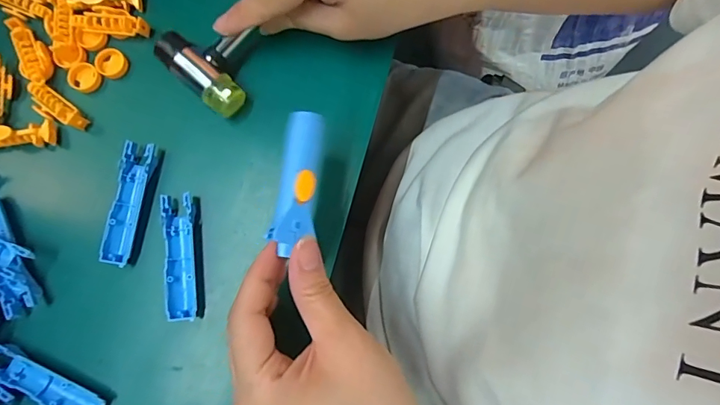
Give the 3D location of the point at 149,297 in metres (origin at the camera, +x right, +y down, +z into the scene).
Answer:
(-0.149, 0.067, 0.305)

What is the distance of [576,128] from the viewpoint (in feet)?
0.853

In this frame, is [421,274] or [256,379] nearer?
[256,379]

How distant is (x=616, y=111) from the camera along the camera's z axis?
235mm

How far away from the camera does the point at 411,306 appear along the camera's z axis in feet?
1.121

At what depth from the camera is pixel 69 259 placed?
28.9 centimetres

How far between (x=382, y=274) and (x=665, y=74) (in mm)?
244

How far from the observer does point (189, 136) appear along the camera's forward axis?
0.975ft

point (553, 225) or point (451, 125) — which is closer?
point (553, 225)

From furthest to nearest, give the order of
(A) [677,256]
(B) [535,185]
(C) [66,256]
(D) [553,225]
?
(C) [66,256] > (B) [535,185] > (D) [553,225] > (A) [677,256]

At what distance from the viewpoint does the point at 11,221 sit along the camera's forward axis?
0.278 meters

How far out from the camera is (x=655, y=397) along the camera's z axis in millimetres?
167

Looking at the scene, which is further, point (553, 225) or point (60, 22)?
point (60, 22)

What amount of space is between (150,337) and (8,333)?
8.0 centimetres

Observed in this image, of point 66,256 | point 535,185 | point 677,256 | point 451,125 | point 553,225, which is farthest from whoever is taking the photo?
point 451,125

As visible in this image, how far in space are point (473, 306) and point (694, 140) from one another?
151 mm

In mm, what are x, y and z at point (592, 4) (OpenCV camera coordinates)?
(168, -143, 311)

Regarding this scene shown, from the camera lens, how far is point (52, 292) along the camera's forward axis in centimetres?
27.8

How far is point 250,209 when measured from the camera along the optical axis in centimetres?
28.1

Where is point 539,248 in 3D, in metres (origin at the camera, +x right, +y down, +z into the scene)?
(0.097, 0.025, 0.234)

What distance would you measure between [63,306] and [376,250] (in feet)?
0.760

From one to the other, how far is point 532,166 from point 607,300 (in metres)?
0.098

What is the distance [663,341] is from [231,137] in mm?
259
